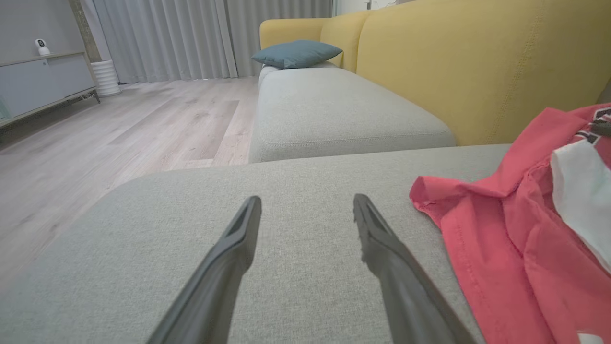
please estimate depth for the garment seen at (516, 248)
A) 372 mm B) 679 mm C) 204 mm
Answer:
C
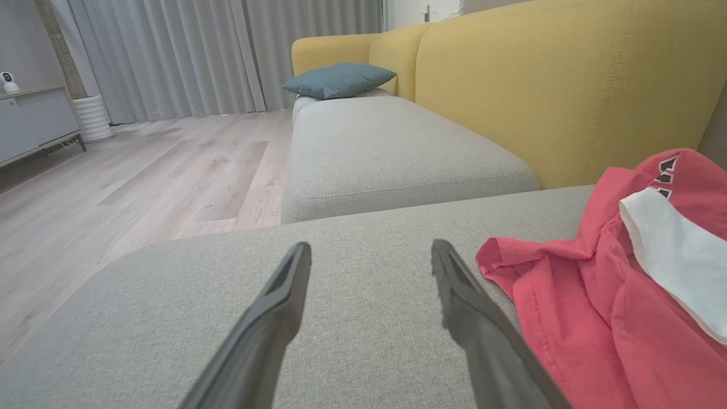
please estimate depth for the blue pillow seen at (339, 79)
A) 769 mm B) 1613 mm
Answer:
B
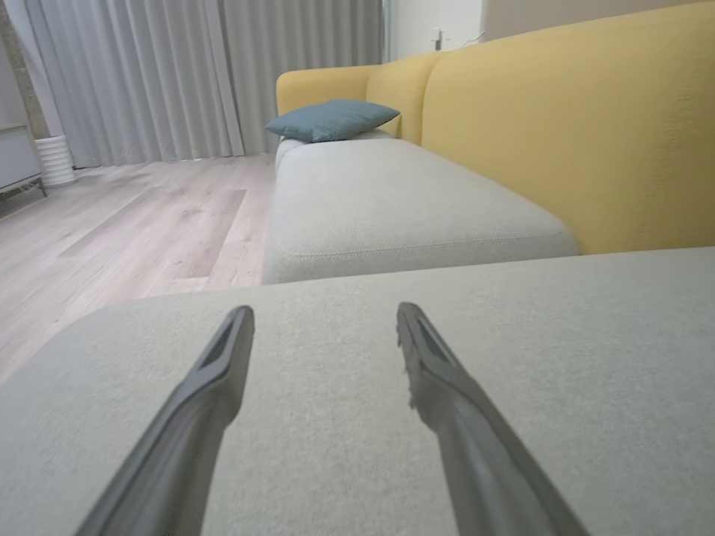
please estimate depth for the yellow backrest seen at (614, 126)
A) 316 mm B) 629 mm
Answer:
B
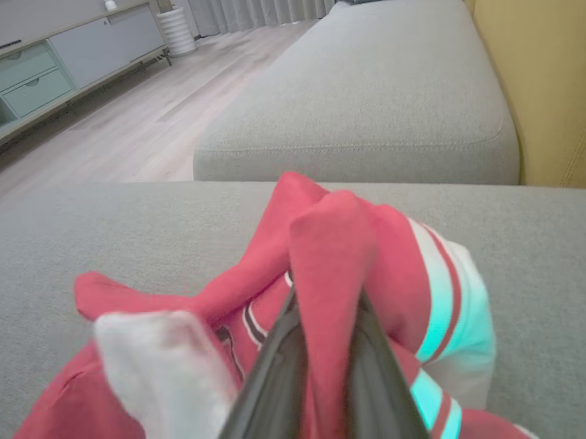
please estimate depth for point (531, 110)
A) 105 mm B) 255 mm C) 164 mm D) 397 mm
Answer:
D
